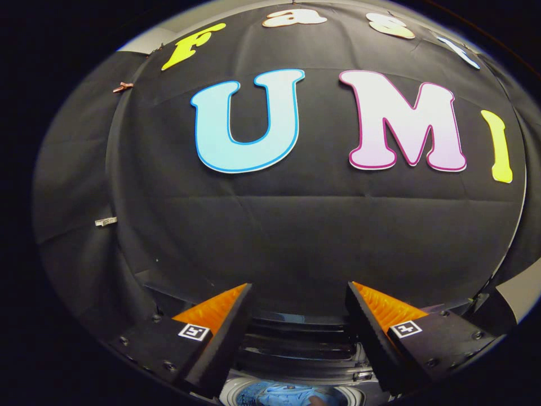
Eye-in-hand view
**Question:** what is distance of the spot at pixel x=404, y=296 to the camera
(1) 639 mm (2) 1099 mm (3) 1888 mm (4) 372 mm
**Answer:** (4)

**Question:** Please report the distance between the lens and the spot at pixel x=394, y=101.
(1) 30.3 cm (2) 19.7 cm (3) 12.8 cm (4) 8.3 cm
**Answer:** (1)

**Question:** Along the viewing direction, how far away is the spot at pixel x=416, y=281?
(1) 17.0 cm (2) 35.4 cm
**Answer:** (2)

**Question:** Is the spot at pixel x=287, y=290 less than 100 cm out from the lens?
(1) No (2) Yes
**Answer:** (2)

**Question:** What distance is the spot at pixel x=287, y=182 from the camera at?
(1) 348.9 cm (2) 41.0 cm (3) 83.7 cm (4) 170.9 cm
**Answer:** (2)

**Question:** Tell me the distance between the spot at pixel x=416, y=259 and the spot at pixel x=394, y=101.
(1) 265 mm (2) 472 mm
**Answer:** (2)

